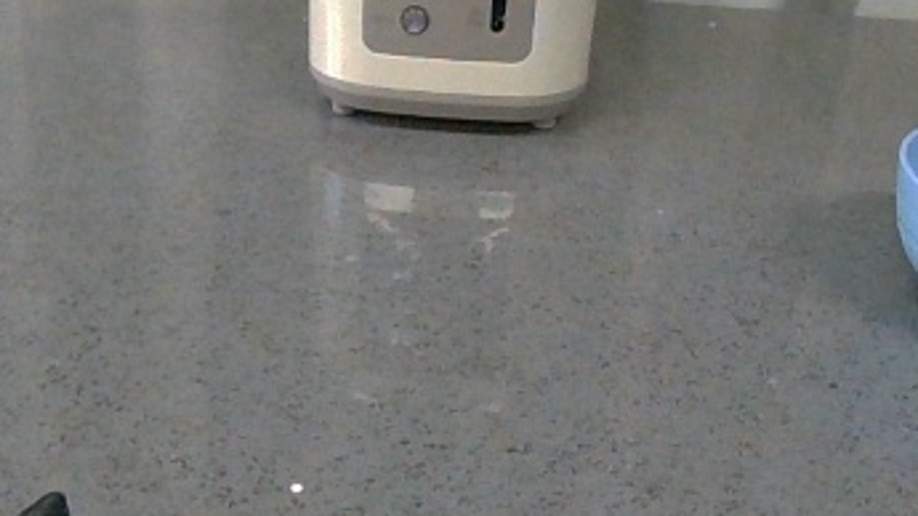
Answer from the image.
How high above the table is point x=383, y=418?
Point x=383, y=418 is 0.0 cm above the table.

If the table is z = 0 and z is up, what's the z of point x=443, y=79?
Relative to the table, the height of point x=443, y=79 is 3.6 cm.

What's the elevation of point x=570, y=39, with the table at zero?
Measured up from the table, point x=570, y=39 is at 5.8 cm.

